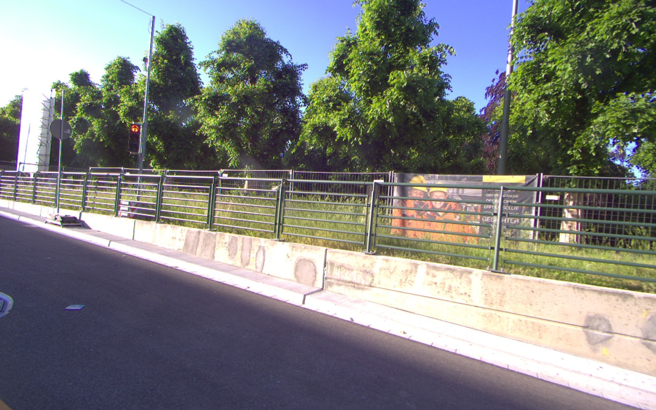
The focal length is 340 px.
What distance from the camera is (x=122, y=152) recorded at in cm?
2405

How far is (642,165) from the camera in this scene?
2033 centimetres

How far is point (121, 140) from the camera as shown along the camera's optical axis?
22762 mm

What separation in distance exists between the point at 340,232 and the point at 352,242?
3.31 ft

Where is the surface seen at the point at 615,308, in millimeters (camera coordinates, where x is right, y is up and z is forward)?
(3493, -1111, 4119)

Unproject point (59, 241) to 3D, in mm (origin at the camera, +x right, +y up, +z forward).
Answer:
(-6800, -654, 8509)

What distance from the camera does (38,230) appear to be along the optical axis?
9.80 m

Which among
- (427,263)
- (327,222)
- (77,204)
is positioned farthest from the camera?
(77,204)

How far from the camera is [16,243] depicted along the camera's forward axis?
7602 mm

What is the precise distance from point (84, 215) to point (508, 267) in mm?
11685

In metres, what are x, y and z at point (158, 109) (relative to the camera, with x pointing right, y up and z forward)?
(-10.42, 6.15, 20.53)

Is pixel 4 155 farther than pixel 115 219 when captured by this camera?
Yes

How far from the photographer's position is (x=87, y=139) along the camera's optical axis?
890 inches

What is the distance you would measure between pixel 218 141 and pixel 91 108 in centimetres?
1362

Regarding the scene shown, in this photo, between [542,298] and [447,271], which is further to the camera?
[447,271]

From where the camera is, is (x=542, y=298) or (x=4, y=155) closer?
(x=542, y=298)

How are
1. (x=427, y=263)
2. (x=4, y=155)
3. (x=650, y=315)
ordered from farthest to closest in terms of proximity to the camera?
(x=4, y=155) → (x=427, y=263) → (x=650, y=315)

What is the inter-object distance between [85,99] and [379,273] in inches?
1011

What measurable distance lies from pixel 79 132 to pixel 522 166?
27441 millimetres

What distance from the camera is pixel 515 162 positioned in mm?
16351

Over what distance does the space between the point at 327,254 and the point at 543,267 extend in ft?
11.9

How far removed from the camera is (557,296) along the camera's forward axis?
4.38 m

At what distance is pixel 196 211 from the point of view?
9.05 m
